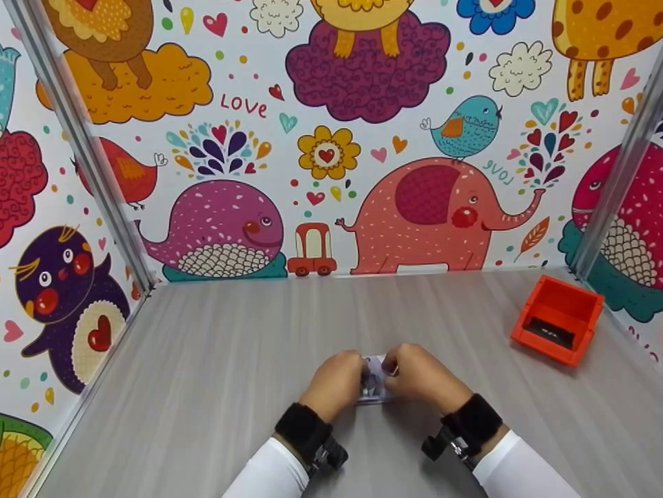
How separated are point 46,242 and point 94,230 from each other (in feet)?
0.43

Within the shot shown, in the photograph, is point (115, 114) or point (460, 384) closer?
point (460, 384)

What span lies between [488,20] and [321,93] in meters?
0.34

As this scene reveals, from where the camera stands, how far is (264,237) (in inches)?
37.39

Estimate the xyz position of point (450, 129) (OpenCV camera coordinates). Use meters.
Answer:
(0.263, -0.263, 0.787)

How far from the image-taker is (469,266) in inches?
39.60

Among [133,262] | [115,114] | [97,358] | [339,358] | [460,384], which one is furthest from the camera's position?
[133,262]

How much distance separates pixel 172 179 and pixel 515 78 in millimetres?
785

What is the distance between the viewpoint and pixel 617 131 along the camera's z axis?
2.596 ft

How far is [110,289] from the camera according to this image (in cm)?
88.8

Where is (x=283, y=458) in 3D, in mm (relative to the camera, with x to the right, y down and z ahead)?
(-66, 290, 507)

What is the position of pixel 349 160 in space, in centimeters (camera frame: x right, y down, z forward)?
(4.2, -20.4, 83.0)

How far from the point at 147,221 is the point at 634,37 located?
1127 mm

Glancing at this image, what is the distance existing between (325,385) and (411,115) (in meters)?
0.57

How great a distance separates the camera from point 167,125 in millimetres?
780

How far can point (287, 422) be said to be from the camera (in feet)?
1.76

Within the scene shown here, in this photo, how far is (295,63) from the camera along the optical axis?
2.331 feet

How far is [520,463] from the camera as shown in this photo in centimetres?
47.9

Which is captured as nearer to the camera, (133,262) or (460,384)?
(460,384)

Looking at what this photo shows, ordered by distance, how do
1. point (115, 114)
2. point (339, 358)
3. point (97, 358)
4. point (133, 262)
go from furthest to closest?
point (133, 262)
point (97, 358)
point (115, 114)
point (339, 358)

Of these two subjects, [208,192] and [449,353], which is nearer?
[449,353]

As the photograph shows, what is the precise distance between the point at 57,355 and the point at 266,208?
527 millimetres

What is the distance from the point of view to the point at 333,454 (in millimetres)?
550
